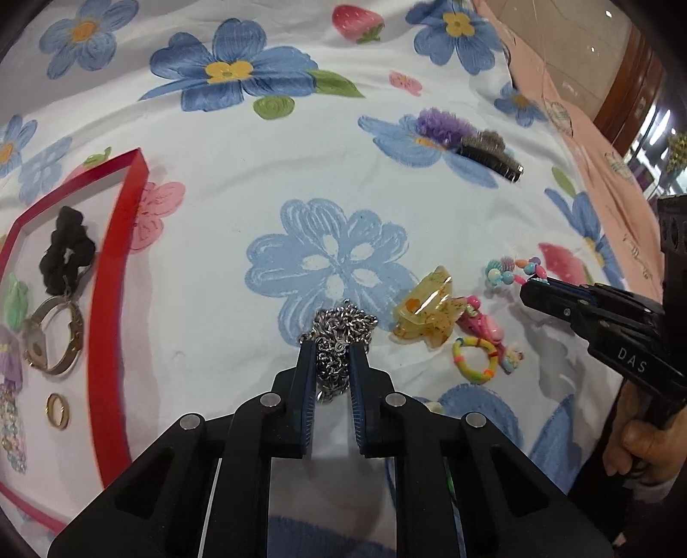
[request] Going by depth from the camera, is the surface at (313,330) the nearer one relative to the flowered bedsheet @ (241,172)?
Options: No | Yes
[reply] Yes
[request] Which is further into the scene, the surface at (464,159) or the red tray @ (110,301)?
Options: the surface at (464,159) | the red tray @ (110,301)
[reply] the surface at (464,159)
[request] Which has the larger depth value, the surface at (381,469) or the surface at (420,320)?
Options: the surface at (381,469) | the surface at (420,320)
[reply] the surface at (420,320)
